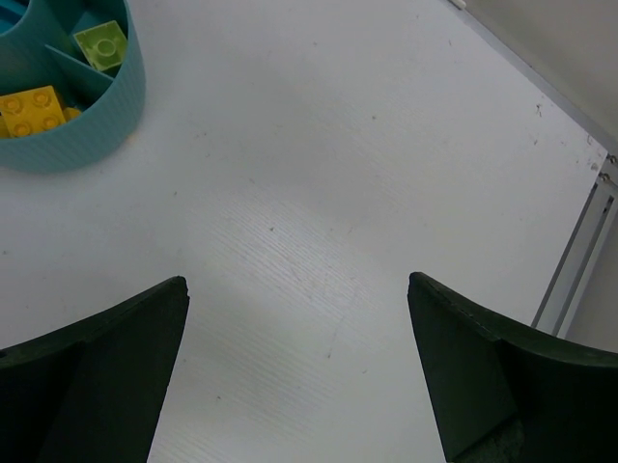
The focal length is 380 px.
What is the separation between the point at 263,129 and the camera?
1.145 feet

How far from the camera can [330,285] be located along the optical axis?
34.8 centimetres

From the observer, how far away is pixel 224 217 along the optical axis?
1.084 ft

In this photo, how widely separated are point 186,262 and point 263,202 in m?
0.084

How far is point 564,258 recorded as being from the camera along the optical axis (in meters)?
0.425

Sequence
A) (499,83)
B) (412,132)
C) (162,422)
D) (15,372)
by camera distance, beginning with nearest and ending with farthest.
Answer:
(15,372)
(162,422)
(412,132)
(499,83)

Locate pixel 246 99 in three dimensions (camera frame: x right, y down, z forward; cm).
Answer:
(-5.9, -12.3, 34.8)

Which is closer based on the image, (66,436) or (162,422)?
(66,436)

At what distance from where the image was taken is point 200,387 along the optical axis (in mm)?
309

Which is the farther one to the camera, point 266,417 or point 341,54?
point 341,54

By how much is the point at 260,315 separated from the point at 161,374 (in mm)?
208

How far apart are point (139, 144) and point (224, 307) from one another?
15.5cm

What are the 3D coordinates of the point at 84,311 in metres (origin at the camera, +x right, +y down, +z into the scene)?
(-0.176, 0.060, 0.294)

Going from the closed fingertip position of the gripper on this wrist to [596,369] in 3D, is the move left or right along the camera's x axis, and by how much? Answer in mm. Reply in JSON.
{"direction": "right", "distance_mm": 45}

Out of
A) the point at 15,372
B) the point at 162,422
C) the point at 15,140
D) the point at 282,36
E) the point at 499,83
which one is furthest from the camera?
the point at 499,83

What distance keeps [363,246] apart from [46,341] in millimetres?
297

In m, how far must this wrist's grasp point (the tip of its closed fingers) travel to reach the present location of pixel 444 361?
0.062

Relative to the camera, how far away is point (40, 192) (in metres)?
0.296

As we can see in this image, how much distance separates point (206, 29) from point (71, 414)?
0.353 meters

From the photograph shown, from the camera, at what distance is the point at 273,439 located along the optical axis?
31.9cm

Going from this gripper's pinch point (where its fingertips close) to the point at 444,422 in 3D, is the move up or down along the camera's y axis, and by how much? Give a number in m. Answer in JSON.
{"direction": "down", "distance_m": 0.036}

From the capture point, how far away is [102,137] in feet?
0.848

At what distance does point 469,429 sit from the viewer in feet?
0.304

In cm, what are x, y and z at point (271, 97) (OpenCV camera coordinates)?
(-3.7, -12.7, 35.5)

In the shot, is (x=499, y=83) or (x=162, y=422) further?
(x=499, y=83)

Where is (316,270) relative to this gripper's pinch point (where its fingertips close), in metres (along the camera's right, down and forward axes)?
(0.010, 0.014, 0.197)

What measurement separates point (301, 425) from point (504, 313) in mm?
234
